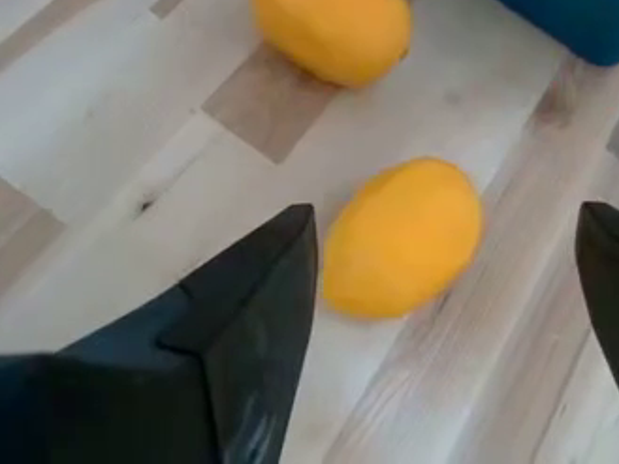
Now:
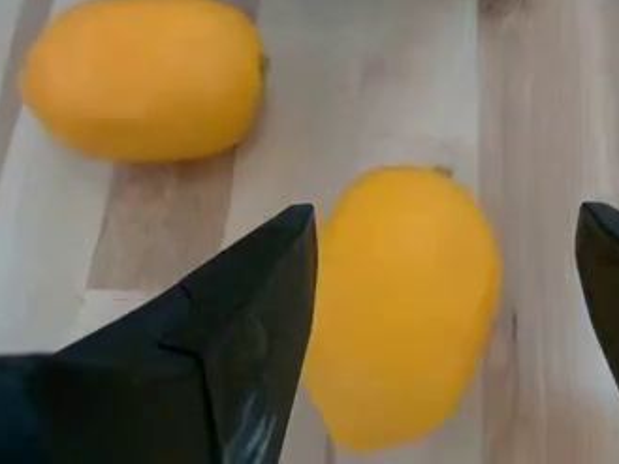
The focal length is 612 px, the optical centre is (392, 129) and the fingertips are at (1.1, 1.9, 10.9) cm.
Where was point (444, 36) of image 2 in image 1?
[507, 109]
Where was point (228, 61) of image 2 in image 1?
[389, 38]
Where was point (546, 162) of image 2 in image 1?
[518, 227]
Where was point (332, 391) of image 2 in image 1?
[340, 254]
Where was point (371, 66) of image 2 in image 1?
[451, 96]
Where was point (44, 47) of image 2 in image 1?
out of view
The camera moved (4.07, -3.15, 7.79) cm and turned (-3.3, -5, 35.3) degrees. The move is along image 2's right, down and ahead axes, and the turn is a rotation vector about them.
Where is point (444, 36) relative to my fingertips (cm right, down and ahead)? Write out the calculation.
Same point in image 1: (507, 109)
Lens distortion: small
Corrected for the turn = (507, 109) rotated by (3.3, 5, -35.3) degrees = (516, -6)
Shift in x = 516 - 444 = 72 px
Pixels from centre = 516 - 392 = 124 px
Depth = (focal length * move right - pixels from centre * move ahead) / shift = (612 * 4.07 - 124 * 7.79) / 72 = (2490.84 - 965.96) / 72 = 1524.88 / 72 = 21.2 cm
Right of the camera = (x - centre x) * depth / focal length = (444 - 392) * 21.2 / 612 = 1.8 cm
Down from the camera = (y - centre y) * depth / focal length = (36 - 129) * 21.2 / 612 = -3.2 cm
Offset = (right, down, depth) - fingertips = (1.8, -3.2, 21.2) - (1.1, 1.9, 10.9) = (0.7, -5.1, 10.3) cm
Between the fingers? no
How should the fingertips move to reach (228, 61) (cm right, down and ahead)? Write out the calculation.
Same point in image 1: (389, 38)
Lens distortion: small
Corrected for the turn = (389, 38) rotated by (3.3, 5, -35.3) degrees = (376, 7)
Shift in x = 376 - 228 = 148 px
Pixels from centre = 376 - 392 = -16 px
Depth = (focal length * move right - pixels from centre * move ahead) / shift = (612 * 4.07 - (-16) * 7.79) / 148 = (2490.84 - (-124.64)) / 148 = 2615.48 / 148 = 17.7 cm
Right of the camera = (x - centre x) * depth / focal length = (228 - 392) * 17.7 / 612 = -4.7 cm
Down from the camera = (y - centre y) * depth / focal length = (61 - 129) * 17.7 / 612 = -2.0 cm
Offset = (right, down, depth) - fingertips = (-4.7, -2.0, 17.7) - (1.1, 1.9, 10.9) = (-5.8, -3.9, 6.8) cm
Between the fingers? no
